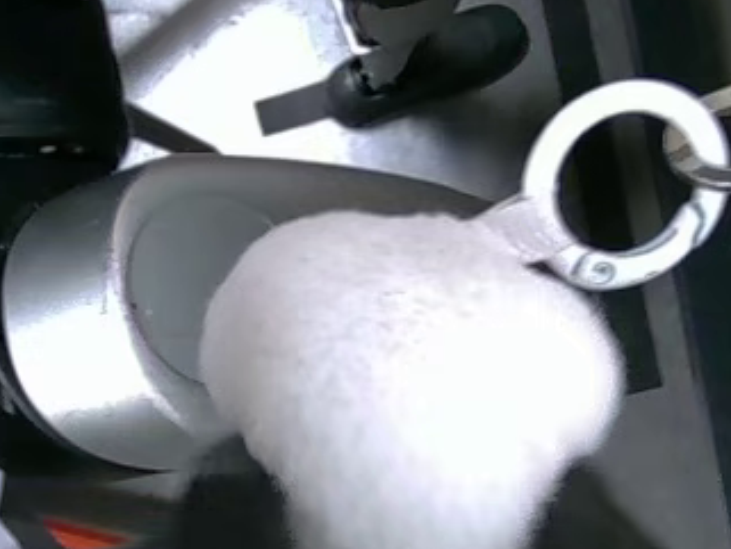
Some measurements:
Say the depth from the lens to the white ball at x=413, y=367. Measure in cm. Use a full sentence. The white ball at x=413, y=367 lies at roughly 7.5 cm from the camera.
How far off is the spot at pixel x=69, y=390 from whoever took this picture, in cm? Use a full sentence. The range from the camera to the spot at pixel x=69, y=390 is 23.0 cm.
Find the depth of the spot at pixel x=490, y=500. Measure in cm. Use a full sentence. Measured from the camera, the spot at pixel x=490, y=500 is 7.3 cm away.
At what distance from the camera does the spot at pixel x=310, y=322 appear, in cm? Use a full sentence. From the viewpoint of this photo, the spot at pixel x=310, y=322 is 7.9 cm away.
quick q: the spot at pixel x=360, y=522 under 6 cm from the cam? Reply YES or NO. NO
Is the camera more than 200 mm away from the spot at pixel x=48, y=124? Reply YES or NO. YES
